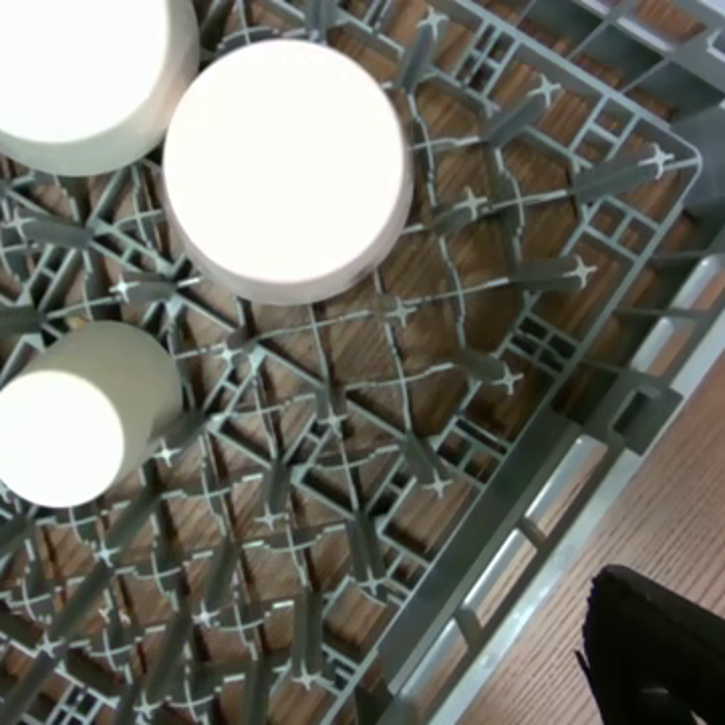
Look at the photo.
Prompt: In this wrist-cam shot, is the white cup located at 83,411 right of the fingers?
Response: No

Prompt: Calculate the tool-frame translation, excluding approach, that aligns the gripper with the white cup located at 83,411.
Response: 7.5 centimeters left; 5.4 centimeters down

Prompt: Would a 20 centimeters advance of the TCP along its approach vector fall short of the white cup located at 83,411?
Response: No

